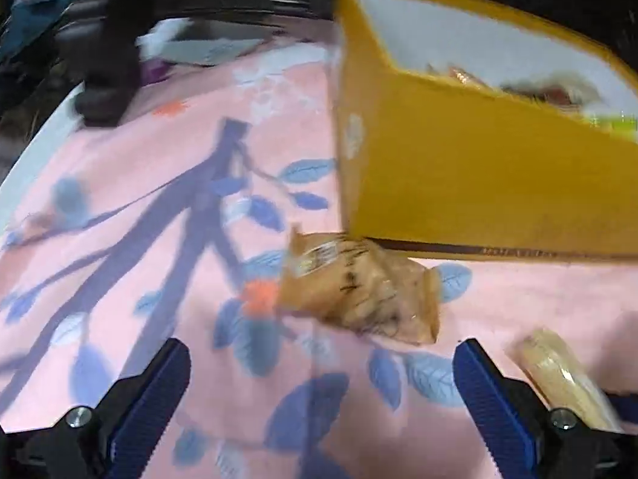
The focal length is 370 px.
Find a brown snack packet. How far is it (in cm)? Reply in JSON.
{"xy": [360, 289], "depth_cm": 17.5}
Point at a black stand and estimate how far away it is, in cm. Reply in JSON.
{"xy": [109, 37], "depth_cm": 23.3}
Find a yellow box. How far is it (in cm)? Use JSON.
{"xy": [502, 177], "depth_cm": 17.1}
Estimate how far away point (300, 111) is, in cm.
31.2
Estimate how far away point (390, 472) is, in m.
0.15
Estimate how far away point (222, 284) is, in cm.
20.3
